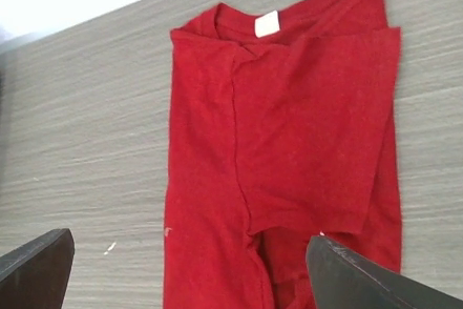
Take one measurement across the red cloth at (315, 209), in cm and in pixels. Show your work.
Physical size ≈ 22.7 cm
Opposite edges: (165, 209), (399, 209)
Apparent size = 399 − 165 = 234 px
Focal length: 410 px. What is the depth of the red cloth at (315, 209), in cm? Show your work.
Distance from the camera = focal length × physical size ÷ apparent size = 410 × 22.7 ÷ 234 = 39.8 cm
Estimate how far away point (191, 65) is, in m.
0.467
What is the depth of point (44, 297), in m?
0.124
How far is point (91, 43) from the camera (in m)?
0.578
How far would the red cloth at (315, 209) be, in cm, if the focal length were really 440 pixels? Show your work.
Distance from the camera = focal length × physical size ÷ apparent size = 440 × 22.7 ÷ 234 = 42.7 cm
